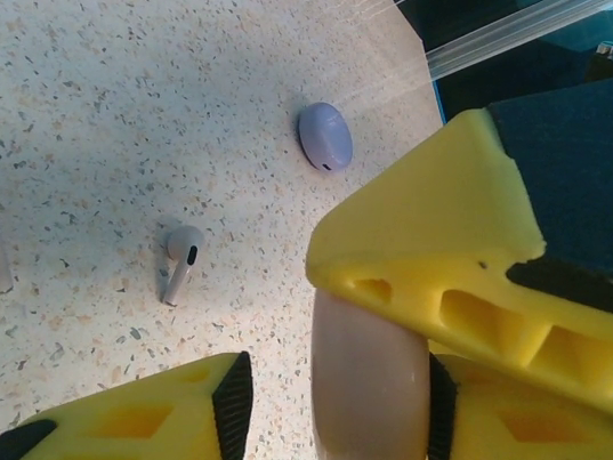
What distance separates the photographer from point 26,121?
0.482 feet

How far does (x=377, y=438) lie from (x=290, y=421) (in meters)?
0.160

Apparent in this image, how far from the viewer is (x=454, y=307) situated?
63 mm

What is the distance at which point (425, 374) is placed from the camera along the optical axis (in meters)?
0.071

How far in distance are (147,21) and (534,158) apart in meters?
0.197

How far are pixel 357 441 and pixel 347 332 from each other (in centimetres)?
1.7

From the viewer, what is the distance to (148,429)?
0.234 feet

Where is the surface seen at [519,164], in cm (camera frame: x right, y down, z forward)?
(3.0, -0.9, 6.1)

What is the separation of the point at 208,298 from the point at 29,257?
2.86 inches

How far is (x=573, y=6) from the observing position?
656mm

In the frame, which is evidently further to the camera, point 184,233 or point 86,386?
point 184,233

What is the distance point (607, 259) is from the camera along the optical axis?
0.156ft

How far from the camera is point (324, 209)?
301 millimetres

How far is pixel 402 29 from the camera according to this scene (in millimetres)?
640

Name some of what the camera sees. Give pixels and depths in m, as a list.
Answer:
- closed purple case (325, 135): 0.289 m

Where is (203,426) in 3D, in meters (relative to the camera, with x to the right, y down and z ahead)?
(-0.015, 0.029, 0.067)

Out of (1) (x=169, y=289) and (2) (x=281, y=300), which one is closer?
(1) (x=169, y=289)

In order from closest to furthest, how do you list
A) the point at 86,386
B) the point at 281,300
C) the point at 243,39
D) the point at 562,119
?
the point at 562,119, the point at 86,386, the point at 281,300, the point at 243,39
